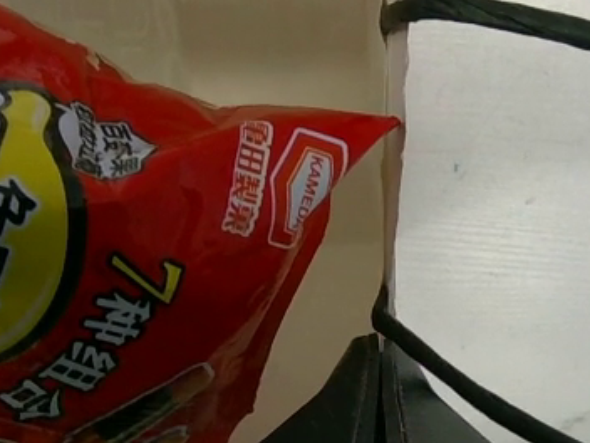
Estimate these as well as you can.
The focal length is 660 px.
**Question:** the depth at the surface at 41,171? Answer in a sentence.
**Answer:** The surface at 41,171 lies at roughly 8.6 cm from the camera.

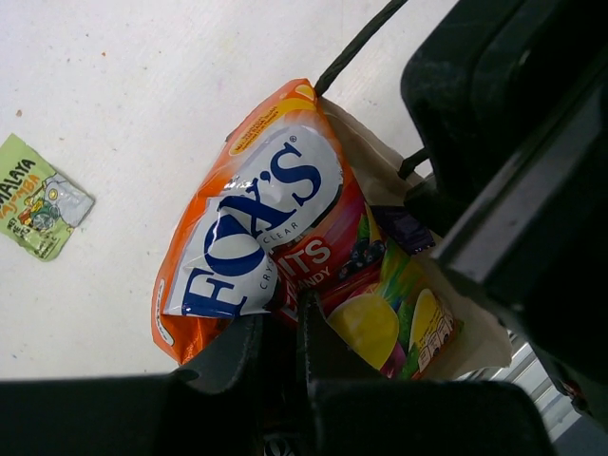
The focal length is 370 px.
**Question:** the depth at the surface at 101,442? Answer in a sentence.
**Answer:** The surface at 101,442 lies at roughly 3.4 cm from the camera.

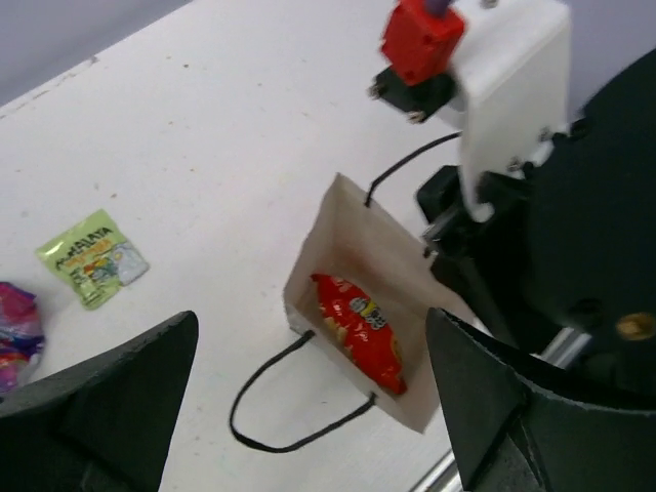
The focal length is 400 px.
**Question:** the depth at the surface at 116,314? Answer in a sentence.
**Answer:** The surface at 116,314 lies at roughly 46.2 cm from the camera.

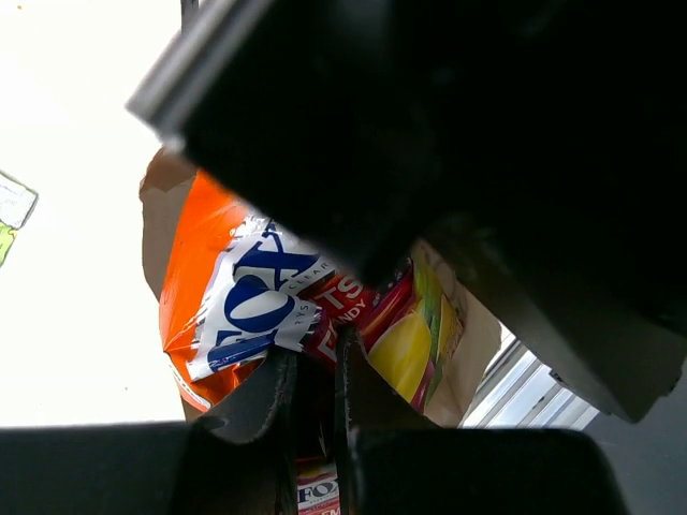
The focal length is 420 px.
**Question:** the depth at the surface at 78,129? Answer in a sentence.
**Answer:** The surface at 78,129 lies at roughly 32.4 cm from the camera.

